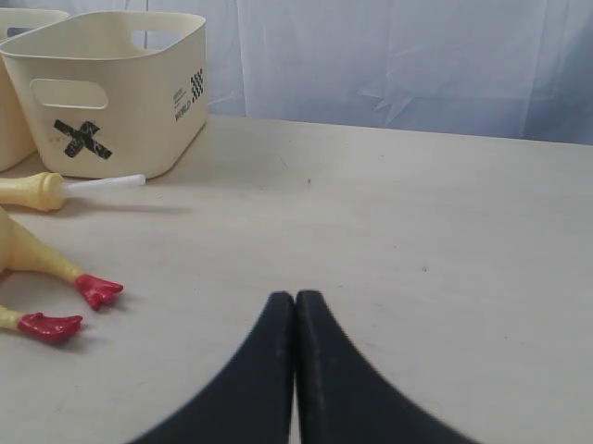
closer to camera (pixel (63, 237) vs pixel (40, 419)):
pixel (40, 419)
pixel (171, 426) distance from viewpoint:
6.3 cm
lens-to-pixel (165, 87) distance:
49.8 cm
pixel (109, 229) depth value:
44.7 cm
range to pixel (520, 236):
44.1 cm
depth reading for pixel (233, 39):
76.8 cm
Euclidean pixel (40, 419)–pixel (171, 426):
28.2 cm
